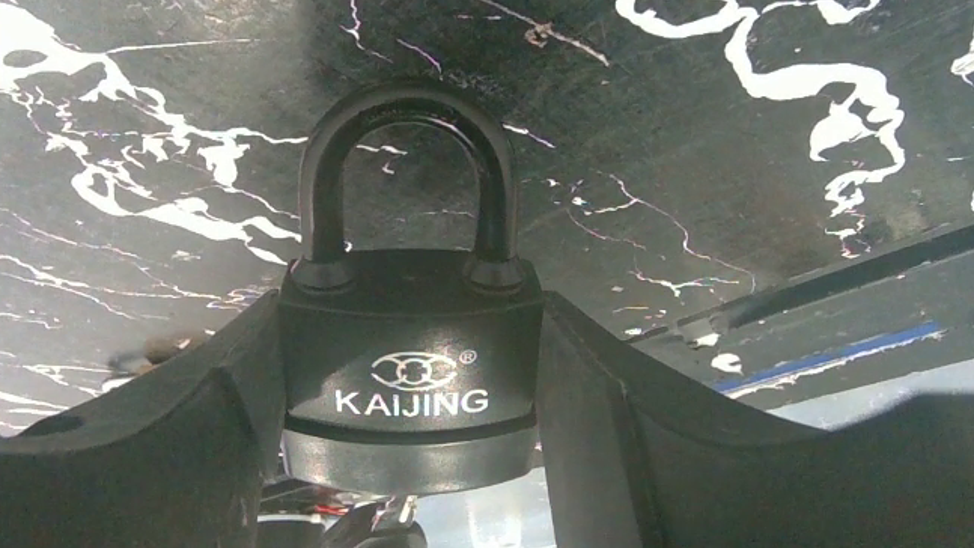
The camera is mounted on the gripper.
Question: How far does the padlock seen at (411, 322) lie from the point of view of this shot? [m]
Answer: 0.126 m

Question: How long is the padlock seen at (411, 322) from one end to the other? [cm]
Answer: 8.5 cm

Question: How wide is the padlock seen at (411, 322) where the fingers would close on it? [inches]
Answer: 2.1 in

